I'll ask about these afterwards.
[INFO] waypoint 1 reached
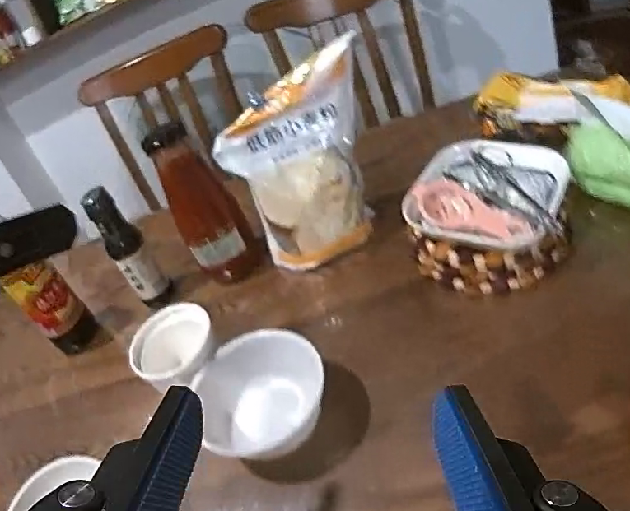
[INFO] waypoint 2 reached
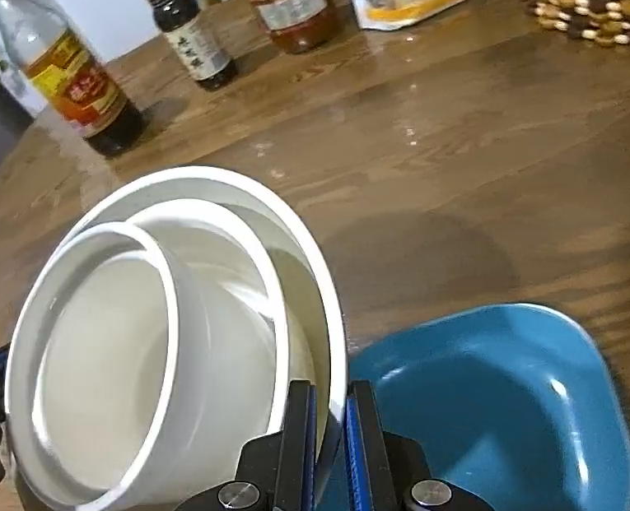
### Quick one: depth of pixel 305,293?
14.6 centimetres

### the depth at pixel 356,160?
32.8 centimetres

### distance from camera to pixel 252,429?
13.6 centimetres

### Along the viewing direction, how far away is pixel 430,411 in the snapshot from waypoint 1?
35.1 centimetres

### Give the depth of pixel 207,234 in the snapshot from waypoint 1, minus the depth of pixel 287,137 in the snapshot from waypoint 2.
12.7 centimetres

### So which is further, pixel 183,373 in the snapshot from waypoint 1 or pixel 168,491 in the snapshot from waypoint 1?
Pixel 183,373 in the snapshot from waypoint 1

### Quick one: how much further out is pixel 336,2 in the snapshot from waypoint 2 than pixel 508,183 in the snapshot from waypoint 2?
18.9 centimetres

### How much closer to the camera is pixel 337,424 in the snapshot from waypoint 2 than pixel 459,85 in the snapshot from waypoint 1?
137.0 centimetres

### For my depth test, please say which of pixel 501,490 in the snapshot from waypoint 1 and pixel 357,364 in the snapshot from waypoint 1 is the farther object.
Pixel 357,364 in the snapshot from waypoint 1

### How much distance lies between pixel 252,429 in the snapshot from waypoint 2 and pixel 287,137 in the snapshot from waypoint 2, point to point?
27.2 centimetres

